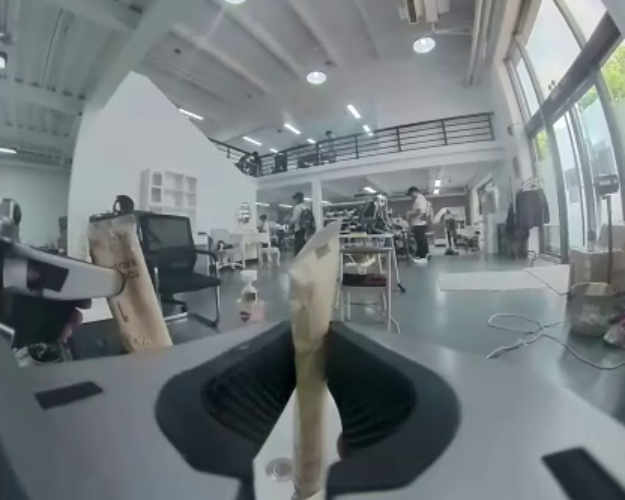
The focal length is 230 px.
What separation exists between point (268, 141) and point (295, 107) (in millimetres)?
1673

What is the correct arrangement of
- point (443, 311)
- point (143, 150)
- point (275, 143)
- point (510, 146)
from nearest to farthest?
point (443, 311), point (143, 150), point (510, 146), point (275, 143)

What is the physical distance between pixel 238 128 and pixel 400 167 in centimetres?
601.9

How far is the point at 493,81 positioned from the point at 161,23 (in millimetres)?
6138

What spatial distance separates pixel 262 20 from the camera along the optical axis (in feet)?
12.26

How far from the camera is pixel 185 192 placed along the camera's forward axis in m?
3.80

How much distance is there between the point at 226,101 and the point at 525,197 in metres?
9.01

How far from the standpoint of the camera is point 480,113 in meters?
4.13

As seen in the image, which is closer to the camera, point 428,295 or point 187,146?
point 428,295

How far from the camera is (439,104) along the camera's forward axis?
4577 millimetres

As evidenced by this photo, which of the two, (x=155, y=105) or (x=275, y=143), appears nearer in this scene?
(x=155, y=105)

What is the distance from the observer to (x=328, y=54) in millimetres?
4764

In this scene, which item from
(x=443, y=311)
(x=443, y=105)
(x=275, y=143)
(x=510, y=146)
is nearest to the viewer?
(x=443, y=311)

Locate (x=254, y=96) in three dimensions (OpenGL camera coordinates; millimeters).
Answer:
(-2078, 5276, -6664)

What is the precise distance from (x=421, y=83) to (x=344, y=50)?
2317 mm

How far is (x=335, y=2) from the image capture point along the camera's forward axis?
3211 mm

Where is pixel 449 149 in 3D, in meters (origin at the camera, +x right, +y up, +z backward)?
(3.323, 2.313, -4.562)

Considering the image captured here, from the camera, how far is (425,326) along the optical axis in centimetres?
171.0

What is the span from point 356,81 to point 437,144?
3037mm

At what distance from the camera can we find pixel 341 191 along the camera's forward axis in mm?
6985

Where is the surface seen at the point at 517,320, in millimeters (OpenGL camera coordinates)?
(1655, -648, -1480)

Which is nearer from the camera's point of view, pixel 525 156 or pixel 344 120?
pixel 525 156

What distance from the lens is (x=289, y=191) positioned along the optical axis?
670.4 centimetres
